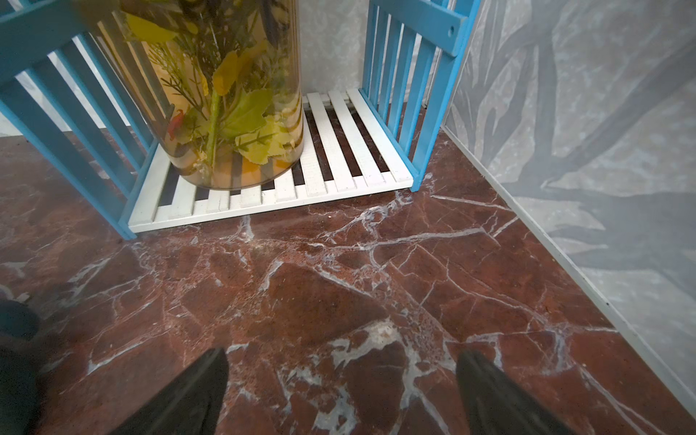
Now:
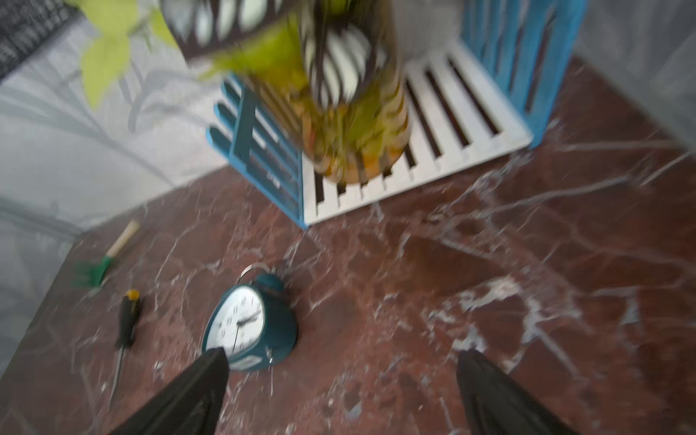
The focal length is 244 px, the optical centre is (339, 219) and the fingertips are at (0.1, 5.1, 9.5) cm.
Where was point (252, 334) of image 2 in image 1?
out of view
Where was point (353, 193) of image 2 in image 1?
[218, 200]
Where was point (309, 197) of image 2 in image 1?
[148, 196]
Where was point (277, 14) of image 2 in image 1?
out of view
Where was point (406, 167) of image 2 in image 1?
[292, 183]
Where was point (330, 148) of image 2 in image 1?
[199, 140]
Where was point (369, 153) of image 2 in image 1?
[250, 157]
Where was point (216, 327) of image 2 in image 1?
out of view
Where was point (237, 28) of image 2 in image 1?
out of view
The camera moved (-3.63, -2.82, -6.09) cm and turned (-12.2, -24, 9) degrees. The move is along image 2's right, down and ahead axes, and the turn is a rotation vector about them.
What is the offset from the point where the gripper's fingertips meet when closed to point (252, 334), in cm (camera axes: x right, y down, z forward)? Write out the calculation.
Same point in image 1: out of view, so can't triangulate
Depth by eye ≈ 25.1 cm
Right of the camera ≈ -8.9 cm
Down from the camera ≈ 11.0 cm
Offset = (right, down, depth) - fingertips = (-8.9, 11.0, 25.1) - (0.1, 5.1, 9.5) = (-9.0, 5.9, 15.6) cm
Would closing now pinch that exact spot? no
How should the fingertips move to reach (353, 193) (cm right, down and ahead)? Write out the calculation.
Same point in image 1: (218, 200)
Lens distortion: small
With the camera's turn undone = (218, 200) rotated by (12.2, 24, -9) degrees = (322, 161)
Parallax in y = 161 - 193 = -32 px
Pixels from centre = 161 - 219 = -58 px
Depth = (focal length · move down - pixels from centre · move ahead) / parallax = (244 · (-2.82) - (-58) · (-6.09)) / (-32) = (-688.08 - 353.22) / (-32) = -1041.3 / (-32) = 32.5 cm
Right of the camera ≈ 1.9 cm
Down from the camera ≈ -3.2 cm
Offset = (right, down, depth) - fingertips = (1.9, -3.2, 32.5) - (0.1, 5.1, 9.5) = (1.8, -8.3, 23.0) cm
Would closing now pinch that exact spot? no
